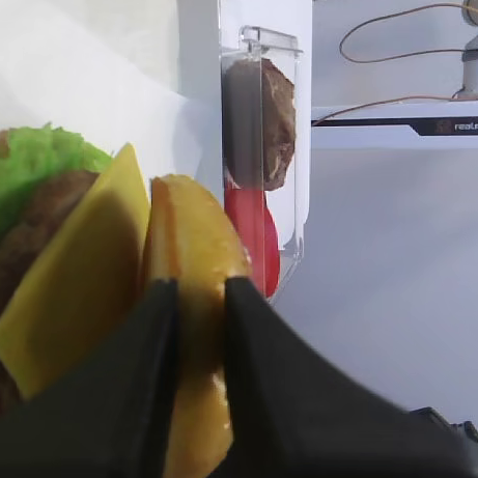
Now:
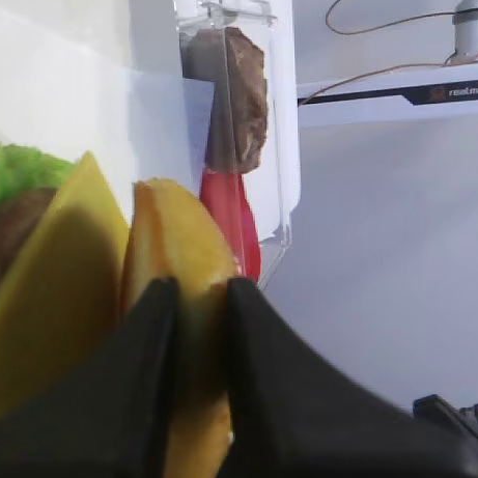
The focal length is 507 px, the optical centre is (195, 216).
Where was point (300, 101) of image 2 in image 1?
[312, 122]
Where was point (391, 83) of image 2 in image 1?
[399, 113]
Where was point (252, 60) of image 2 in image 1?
[285, 92]
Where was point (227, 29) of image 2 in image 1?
[262, 62]
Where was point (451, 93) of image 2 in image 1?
[457, 127]
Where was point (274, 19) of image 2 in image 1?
[300, 52]
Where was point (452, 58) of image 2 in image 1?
[459, 94]
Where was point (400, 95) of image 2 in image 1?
[408, 125]
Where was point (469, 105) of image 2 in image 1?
[473, 139]
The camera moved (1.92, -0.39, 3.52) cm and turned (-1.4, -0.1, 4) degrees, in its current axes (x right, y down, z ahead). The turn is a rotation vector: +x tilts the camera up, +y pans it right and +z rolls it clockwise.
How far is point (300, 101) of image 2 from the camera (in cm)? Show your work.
Same point in image 1: (312, 122)
Lens distortion: small
Without the rotation = (312, 122) rotated by (1.4, 0.1, -4) degrees = (306, 101)
Disparity in x = 306 − 300 = 6 px, too small to triangulate
Estimated depth ≈ 118.4 cm
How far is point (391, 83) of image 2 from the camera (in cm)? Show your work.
Same point in image 1: (399, 113)
Lens distortion: small
Without the rotation = (399, 113) rotated by (1.4, 0.1, -4) degrees = (393, 86)
Disparity in y = 86 − 83 = 3 px, too small to triangulate
Estimated depth ≈ 110.6 cm
